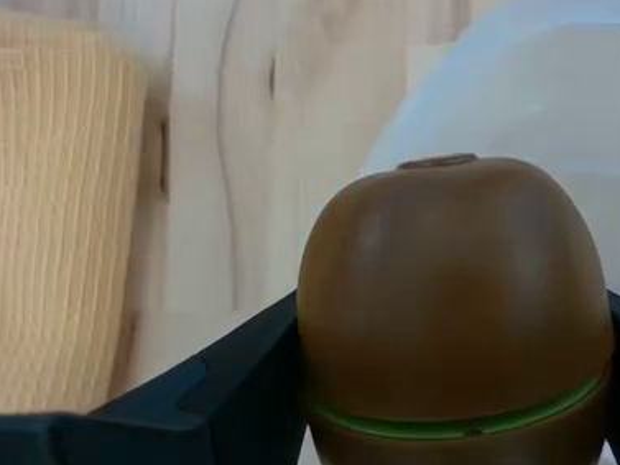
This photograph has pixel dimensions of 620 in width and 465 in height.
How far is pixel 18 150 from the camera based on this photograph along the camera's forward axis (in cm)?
16.6

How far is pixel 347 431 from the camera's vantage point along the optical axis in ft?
0.247

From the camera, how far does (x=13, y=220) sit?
6.52 inches

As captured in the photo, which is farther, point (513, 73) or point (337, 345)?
point (513, 73)

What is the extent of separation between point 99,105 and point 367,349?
0.422 ft

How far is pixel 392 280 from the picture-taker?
7.1 cm

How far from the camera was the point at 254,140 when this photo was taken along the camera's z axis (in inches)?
6.98

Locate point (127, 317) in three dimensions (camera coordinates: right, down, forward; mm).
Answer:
(-56, 27, 180)

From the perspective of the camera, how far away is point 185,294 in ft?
0.578

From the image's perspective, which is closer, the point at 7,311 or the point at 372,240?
the point at 372,240

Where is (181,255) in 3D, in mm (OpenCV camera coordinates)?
(-40, 7, 178)

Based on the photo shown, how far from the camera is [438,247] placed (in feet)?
0.228

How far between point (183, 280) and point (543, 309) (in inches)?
5.13

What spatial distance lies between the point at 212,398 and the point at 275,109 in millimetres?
127

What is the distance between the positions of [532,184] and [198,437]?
0.054 metres

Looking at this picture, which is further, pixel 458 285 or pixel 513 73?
pixel 513 73

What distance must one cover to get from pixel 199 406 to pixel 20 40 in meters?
0.142

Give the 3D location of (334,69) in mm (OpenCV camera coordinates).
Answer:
(8, -53, 174)

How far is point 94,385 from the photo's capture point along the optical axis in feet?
0.539

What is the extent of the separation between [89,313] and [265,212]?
57 mm

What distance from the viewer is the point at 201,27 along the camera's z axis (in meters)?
0.187
